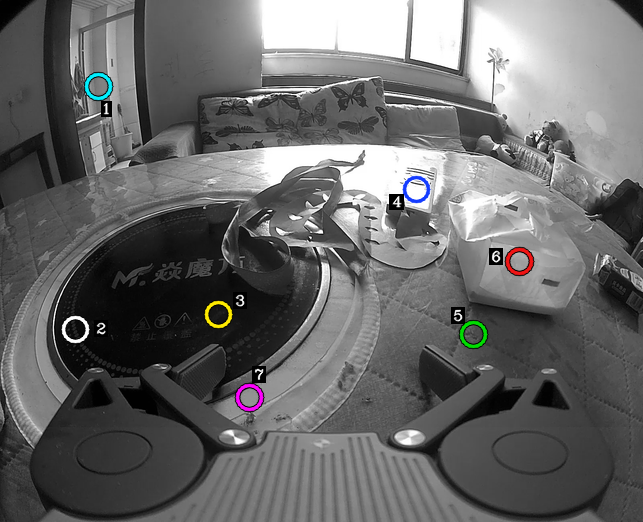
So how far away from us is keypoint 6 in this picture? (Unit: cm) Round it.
That's 16 cm.
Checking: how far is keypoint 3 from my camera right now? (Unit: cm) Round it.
18 cm, roughly.
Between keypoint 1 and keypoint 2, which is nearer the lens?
Keypoint 2 is closer.
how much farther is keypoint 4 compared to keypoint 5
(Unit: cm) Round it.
My estimate is 14 cm.
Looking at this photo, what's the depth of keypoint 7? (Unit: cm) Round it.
I'd say 13 cm.
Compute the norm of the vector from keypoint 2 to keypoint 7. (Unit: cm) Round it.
Approximately 14 cm.
